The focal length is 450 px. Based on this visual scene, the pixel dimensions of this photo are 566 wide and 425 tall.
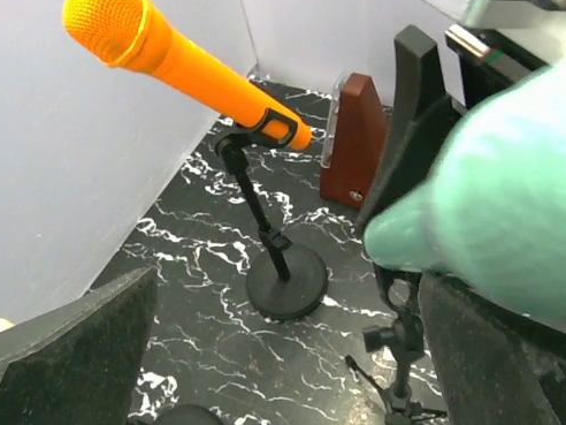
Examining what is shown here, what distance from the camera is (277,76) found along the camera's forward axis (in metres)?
0.943

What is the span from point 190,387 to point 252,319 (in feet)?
0.384

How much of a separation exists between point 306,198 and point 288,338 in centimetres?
22.9

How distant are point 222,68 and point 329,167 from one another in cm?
33.8

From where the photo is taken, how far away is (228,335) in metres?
0.604

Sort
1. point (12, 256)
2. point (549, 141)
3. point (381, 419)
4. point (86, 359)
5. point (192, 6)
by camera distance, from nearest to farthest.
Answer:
point (549, 141) < point (86, 359) < point (381, 419) < point (12, 256) < point (192, 6)

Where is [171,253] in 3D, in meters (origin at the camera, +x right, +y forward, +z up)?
(-0.171, 0.700, -0.064)

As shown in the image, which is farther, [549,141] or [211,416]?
[211,416]

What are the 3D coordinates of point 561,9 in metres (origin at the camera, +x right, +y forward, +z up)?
(0.086, 0.137, 0.062)

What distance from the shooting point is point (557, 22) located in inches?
5.76

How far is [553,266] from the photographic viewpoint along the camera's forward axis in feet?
0.263

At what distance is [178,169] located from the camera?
80.5 cm

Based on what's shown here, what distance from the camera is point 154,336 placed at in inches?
24.48

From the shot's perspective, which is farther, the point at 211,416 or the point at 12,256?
the point at 12,256

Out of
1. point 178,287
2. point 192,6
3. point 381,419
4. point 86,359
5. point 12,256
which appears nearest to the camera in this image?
point 86,359

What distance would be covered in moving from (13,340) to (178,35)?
0.261m

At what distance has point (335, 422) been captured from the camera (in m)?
0.516

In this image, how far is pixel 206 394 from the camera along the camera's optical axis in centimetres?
56.2

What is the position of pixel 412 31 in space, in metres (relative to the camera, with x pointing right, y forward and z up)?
(0.060, 0.208, 0.083)

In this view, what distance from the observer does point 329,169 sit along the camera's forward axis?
66.1 cm

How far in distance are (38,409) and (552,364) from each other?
0.091m

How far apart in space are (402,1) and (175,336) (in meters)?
0.592

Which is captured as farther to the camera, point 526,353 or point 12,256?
point 12,256
